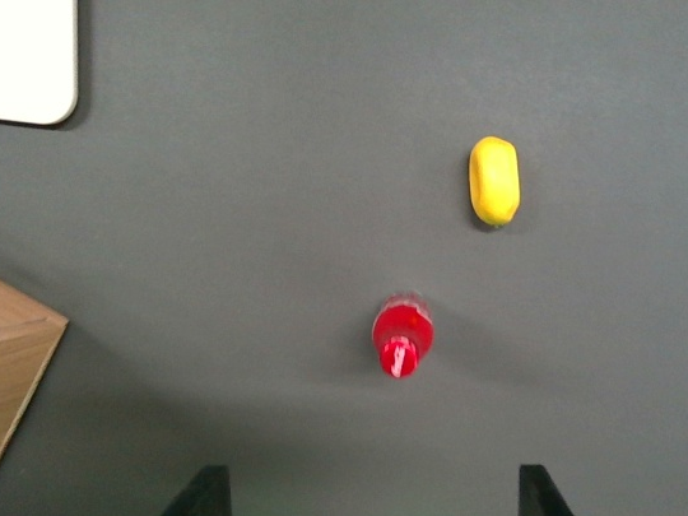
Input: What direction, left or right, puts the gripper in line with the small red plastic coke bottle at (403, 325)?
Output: Right for the small red plastic coke bottle at (403, 325).
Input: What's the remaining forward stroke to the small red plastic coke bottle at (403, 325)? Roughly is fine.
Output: Still 23cm.
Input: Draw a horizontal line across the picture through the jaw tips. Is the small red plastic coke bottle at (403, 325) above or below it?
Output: The small red plastic coke bottle at (403, 325) appears above the jaw tips in the picture.
